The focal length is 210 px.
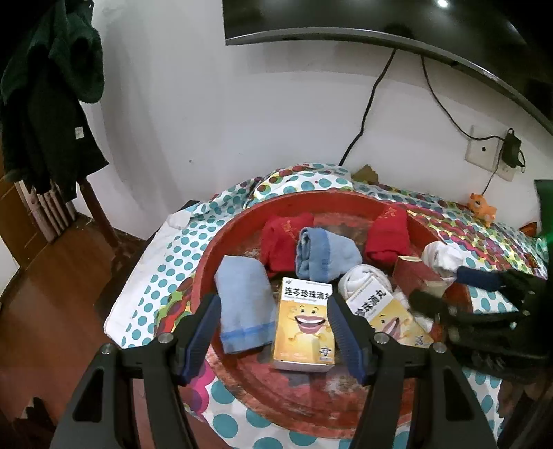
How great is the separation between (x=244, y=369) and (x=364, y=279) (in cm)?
14.4

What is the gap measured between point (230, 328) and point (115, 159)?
3.321 ft

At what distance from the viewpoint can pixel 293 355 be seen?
0.493 feet

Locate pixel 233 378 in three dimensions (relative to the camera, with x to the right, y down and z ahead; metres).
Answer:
(-0.030, 0.106, 0.133)

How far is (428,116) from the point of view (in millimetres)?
291

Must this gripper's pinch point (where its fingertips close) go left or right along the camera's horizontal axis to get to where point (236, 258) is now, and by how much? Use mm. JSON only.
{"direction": "left", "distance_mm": 38}

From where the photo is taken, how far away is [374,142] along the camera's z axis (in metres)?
0.385

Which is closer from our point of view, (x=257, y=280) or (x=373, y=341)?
(x=373, y=341)

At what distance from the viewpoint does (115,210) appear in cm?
105.0

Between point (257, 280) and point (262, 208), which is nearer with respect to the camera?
point (257, 280)

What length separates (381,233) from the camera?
9.74 inches

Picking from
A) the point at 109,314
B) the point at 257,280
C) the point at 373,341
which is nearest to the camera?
the point at 373,341

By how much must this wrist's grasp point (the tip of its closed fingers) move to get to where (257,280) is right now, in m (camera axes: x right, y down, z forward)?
(-0.015, 0.008, 0.080)

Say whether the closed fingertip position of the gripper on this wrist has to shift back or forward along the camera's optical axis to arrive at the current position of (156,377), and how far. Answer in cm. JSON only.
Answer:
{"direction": "back", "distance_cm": 8.0}

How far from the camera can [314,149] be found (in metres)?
0.452

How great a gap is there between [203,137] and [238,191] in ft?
0.642

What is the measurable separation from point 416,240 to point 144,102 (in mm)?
826

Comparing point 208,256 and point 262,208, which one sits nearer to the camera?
point 208,256

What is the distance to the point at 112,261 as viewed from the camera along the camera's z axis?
834 mm

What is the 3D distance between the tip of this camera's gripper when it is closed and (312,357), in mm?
72

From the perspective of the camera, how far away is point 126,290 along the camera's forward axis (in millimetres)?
414

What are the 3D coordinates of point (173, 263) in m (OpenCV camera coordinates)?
(-0.246, 0.061, 0.483)

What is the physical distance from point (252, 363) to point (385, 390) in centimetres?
15.8

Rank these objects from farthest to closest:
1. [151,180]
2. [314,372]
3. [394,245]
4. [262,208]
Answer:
[151,180]
[262,208]
[394,245]
[314,372]

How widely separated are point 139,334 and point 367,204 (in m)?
0.490

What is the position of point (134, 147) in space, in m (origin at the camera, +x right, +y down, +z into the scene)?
(-0.550, -0.360, 0.654)

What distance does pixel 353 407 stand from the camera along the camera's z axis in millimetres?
134
